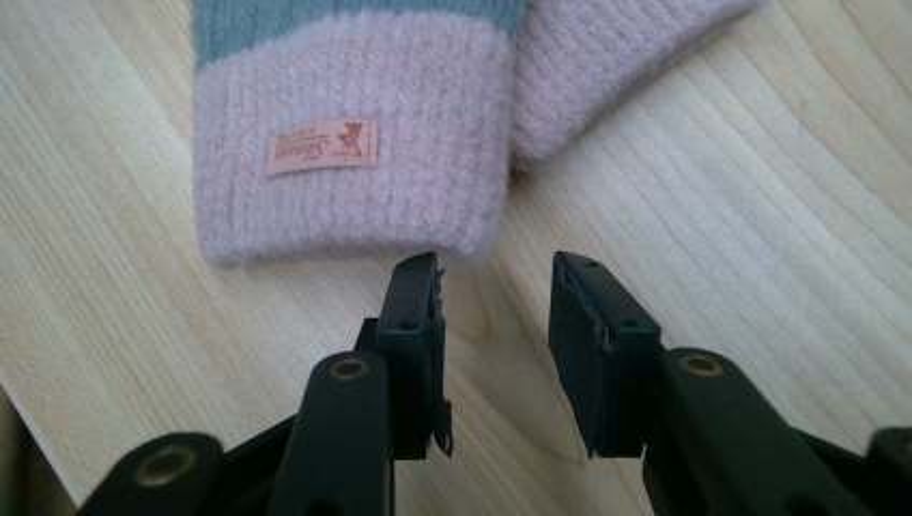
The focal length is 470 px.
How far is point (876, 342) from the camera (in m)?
0.12
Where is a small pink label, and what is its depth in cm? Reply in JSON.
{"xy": [321, 147], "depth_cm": 10.0}
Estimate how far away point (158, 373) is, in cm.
12.8
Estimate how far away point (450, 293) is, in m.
0.12
